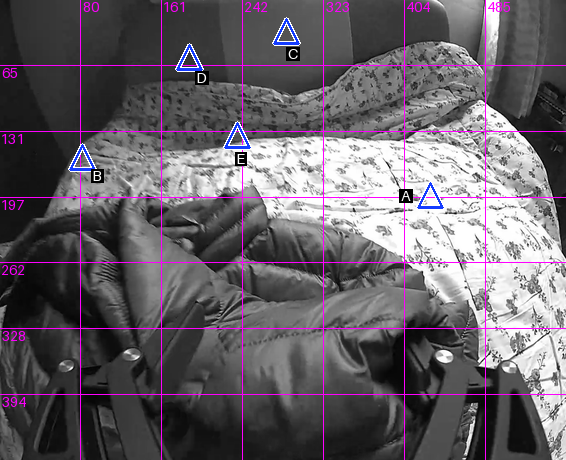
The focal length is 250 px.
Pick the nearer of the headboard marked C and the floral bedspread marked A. The floral bedspread.
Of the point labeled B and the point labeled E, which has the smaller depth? The point labeled B.
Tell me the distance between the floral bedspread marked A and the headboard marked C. 61.3 centimetres.
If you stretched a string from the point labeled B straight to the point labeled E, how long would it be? 47.8 centimetres.
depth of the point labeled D 61.2 centimetres.
